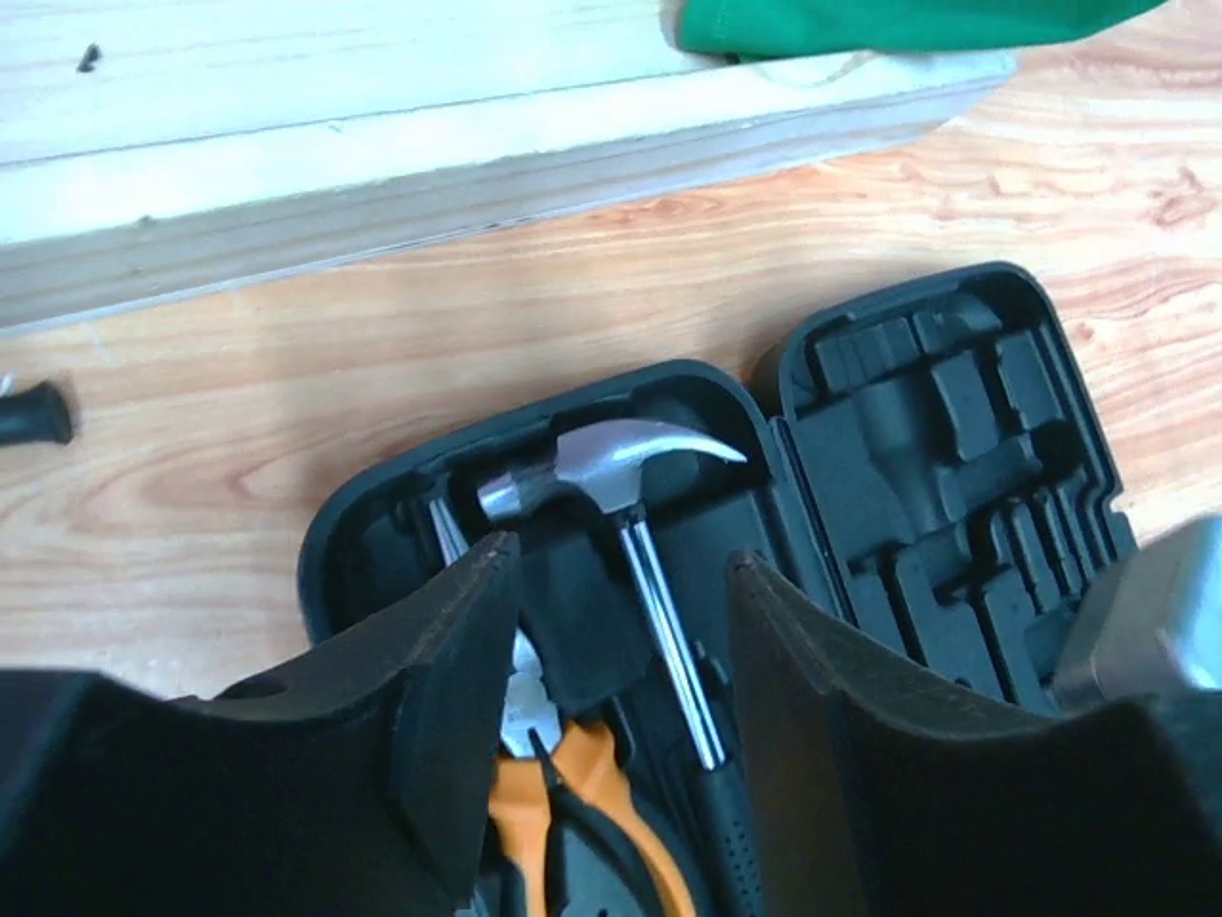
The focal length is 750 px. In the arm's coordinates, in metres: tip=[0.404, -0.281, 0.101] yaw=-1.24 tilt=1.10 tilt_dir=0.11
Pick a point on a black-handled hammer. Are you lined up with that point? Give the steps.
Black-handled hammer: at (608, 469)
Where the gripper would land, going straight down: (534, 567)
Gap right in the picture ≈ 0.016 m
Gap up in the picture ≈ 0.026 m
Picture right, in the arm's axes = (cos(yaw), sin(yaw)) = (cos(-1.24), sin(-1.24)) = (0.325, -0.946)
Picture up, in the arm's axes = (-sin(yaw), cos(yaw)) = (0.946, 0.325)
Move = gap right * picture right + gap up * picture up = 0.016 * (0.325, -0.946) + 0.026 * (0.946, 0.325) = (0.030, -0.007) m
Target = tip + move = (0.404, -0.281) + (0.030, -0.007) = (0.434, -0.288) m
Distance to move = sqrt(0.030^2 + (-0.007)^2) = 0.031 m
Lined up (within 0.02 m)? 0.031 >= 0.02, so no
